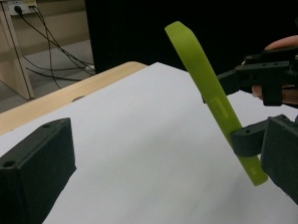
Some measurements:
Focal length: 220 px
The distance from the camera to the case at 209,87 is 0.142 m.
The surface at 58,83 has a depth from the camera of 1.835 m.
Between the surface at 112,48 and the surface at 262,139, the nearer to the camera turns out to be the surface at 262,139.
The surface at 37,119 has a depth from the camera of 0.383 m.
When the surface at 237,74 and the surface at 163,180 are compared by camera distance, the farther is the surface at 163,180.
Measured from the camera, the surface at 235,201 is 0.265 m away.
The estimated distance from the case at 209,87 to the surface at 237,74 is 0.094 m.
